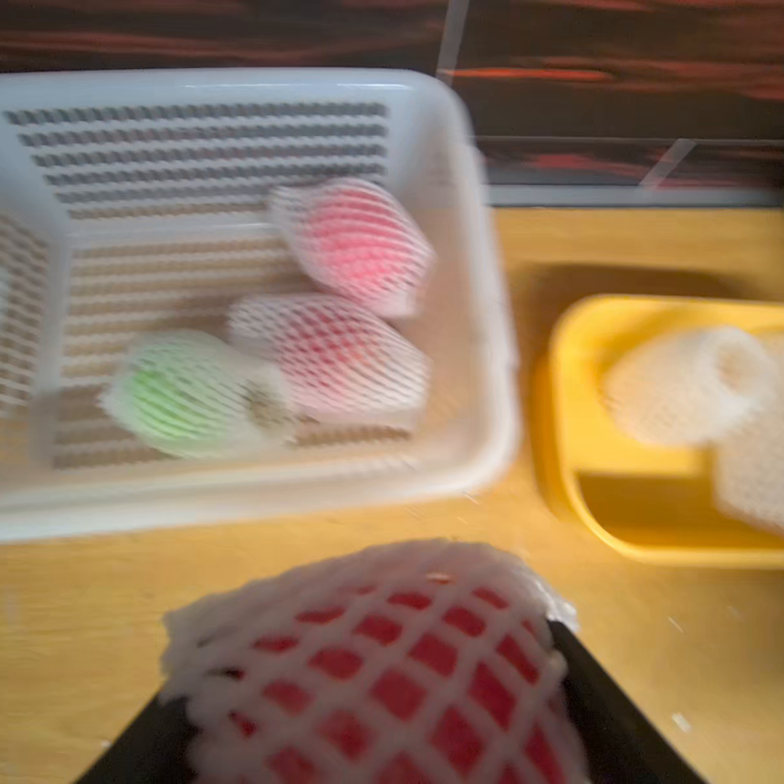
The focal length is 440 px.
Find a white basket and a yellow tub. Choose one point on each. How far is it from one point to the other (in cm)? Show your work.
White basket: at (65, 224), depth ≈ 34.2 cm
Yellow tub: at (622, 485), depth ≈ 33.6 cm
Gap in the image plane ≈ 47.1 cm
Depth gap = 34.2 - 33.6 = 0.6 cm
Straight-line distance = √(gap in the image plane² + depth gap²) = √(47.1² + 0.6²) = 47.1 cm
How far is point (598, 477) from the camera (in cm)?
33.6
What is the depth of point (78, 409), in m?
0.32
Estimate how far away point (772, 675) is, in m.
0.31
